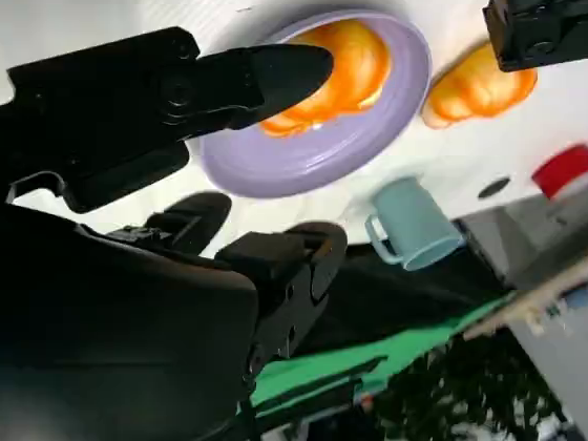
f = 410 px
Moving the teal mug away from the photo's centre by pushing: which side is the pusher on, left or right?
left

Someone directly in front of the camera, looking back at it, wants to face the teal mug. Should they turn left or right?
left

